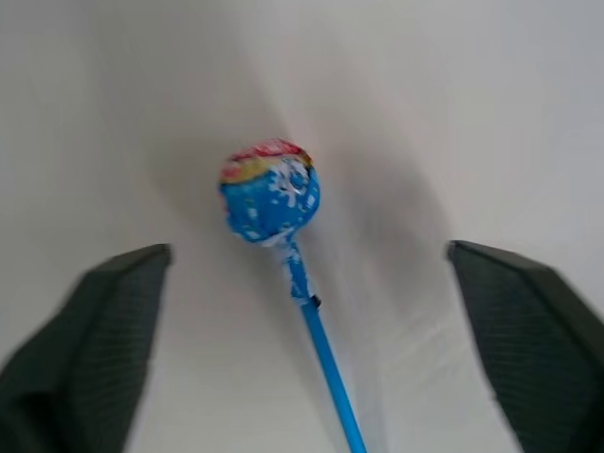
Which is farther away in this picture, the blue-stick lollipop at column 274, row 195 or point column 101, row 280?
blue-stick lollipop at column 274, row 195
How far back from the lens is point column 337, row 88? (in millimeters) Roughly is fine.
116
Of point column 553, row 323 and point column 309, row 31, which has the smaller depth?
point column 553, row 323
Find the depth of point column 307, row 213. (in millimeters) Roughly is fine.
100
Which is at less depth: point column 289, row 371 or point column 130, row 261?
point column 130, row 261
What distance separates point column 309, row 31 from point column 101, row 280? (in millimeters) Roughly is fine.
87
